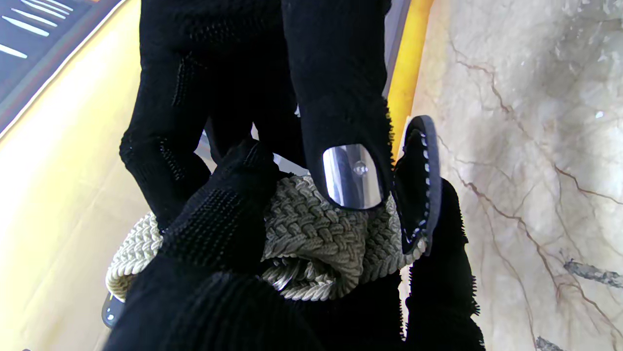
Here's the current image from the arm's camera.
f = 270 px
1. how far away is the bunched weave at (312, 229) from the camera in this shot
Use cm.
Approx. 9.2 cm.
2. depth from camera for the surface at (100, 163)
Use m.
Approx. 0.408 m.
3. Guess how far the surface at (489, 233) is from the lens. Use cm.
Approx. 25.9 cm.
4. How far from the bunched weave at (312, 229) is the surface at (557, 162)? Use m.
Approx. 0.230 m.
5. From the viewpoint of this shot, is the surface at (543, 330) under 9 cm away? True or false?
False.
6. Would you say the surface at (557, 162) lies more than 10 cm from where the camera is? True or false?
True.
